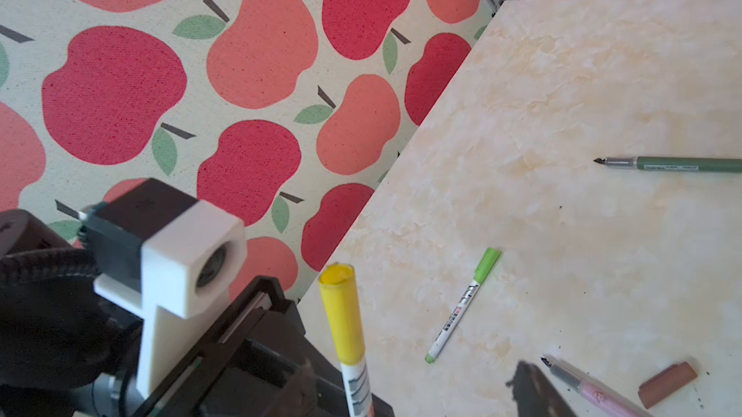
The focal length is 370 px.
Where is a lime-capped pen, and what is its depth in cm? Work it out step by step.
Location: (458, 311)
Opposite edges: (429, 363), (495, 249)
Apparent size = sqrt((495 - 429)**2 + (363 - 249)**2) = 132 px
Actual size ~ 14.0 cm
Depth = focal length * actual size / apparent size = 370 * 14.0 / 132 = 39.2 cm
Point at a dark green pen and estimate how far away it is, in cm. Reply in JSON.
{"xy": [671, 165], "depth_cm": 34.2}
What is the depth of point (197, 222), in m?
0.146
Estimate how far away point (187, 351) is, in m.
0.180
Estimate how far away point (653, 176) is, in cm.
35.7
